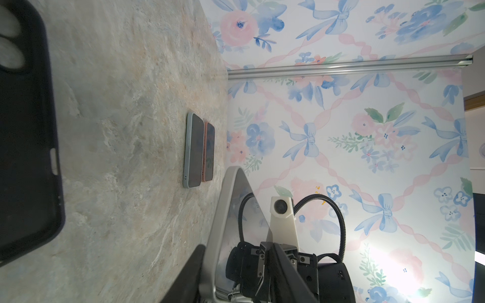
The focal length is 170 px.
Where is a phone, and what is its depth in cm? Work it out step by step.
Location: (194, 133)
Edges: (191, 187), (196, 115)
Apparent size = √((196 - 191)² + (187 - 115)²) = 72 px
Real size ≈ 14.6 cm
Depth = focal length · real size / apparent size = 170 · 14.6 / 72 = 34.5 cm
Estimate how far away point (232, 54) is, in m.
0.677
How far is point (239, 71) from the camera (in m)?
0.779
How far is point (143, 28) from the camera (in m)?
0.224
